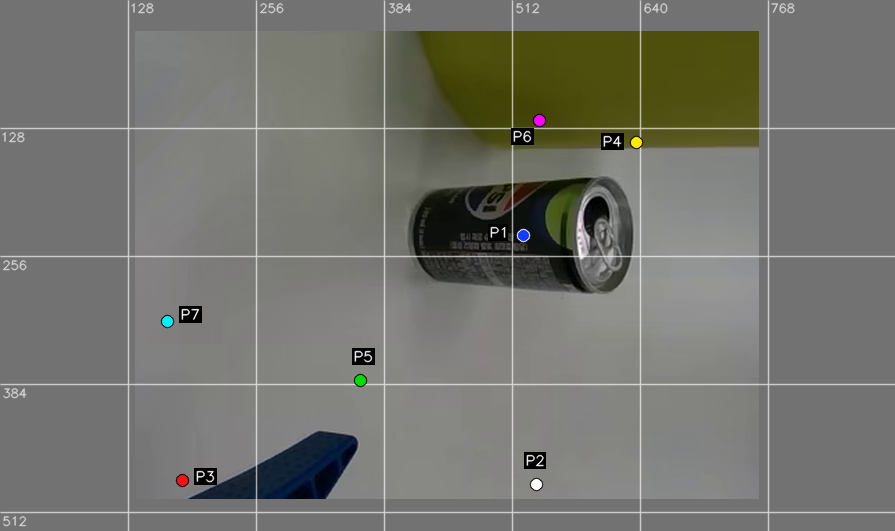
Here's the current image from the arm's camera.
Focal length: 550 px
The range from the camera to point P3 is 21.5 cm.
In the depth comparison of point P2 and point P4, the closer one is point P4.
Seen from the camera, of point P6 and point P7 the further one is point P6.
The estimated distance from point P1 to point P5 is 10.7 cm.
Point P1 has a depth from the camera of 23.7 cm.
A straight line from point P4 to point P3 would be 25.1 cm long.
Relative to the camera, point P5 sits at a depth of 27.0 cm.
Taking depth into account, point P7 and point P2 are 26.8 cm apart.
